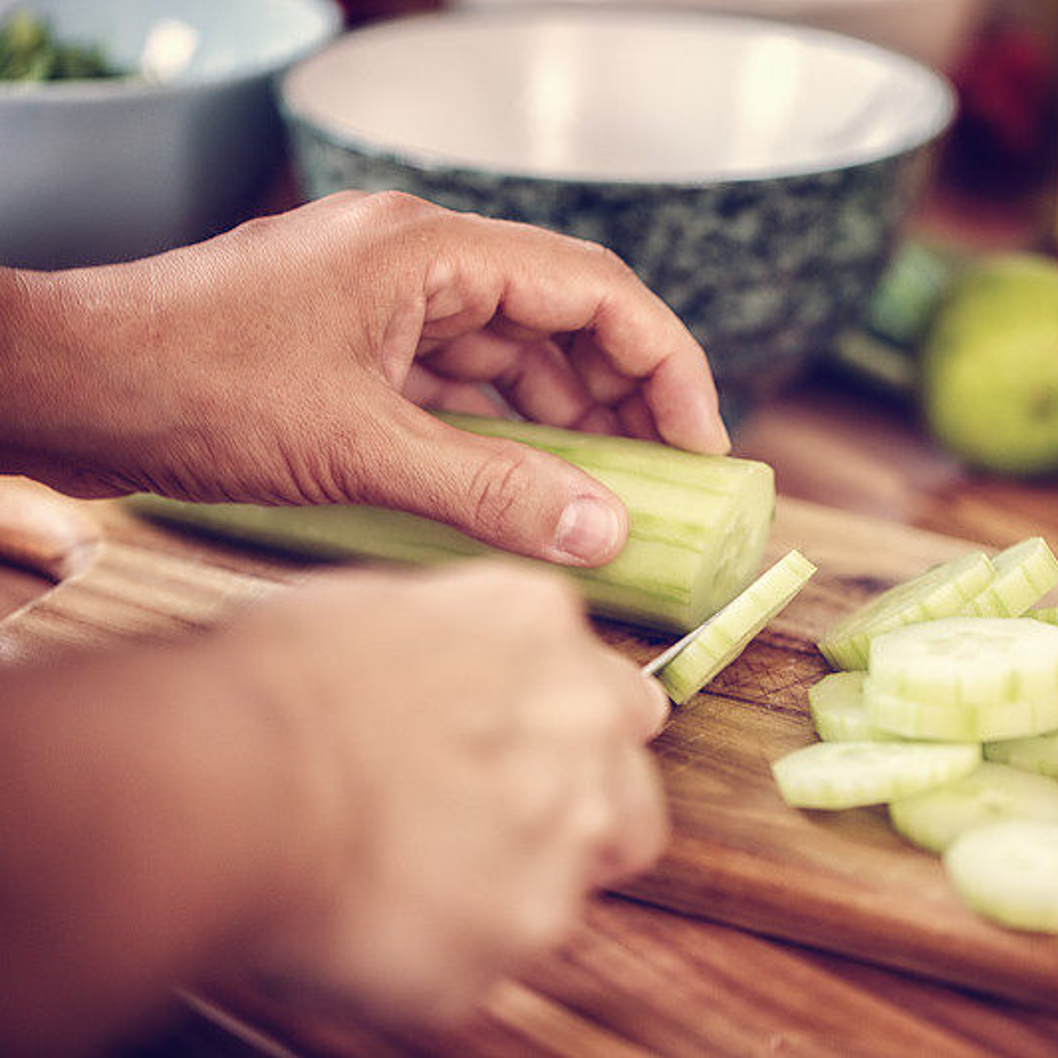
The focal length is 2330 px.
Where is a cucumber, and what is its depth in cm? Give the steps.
Pixel: (636, 588)
Edges: (135, 505), (767, 529)
Apparent span = √((767 - 135)² + (529 - 505)²) = 632 px
Actual span ≈ 14.3 cm
Depth = focal length × actual span / apparent span = 2330 × 14.3 / 632 = 52.7 cm
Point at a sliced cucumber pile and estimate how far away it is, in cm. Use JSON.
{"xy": [1029, 725], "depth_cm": 46.9}
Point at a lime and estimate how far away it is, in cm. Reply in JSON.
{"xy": [1029, 366], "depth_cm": 63.1}
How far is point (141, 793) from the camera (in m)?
0.35
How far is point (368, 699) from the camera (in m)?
0.36
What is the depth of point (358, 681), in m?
0.36
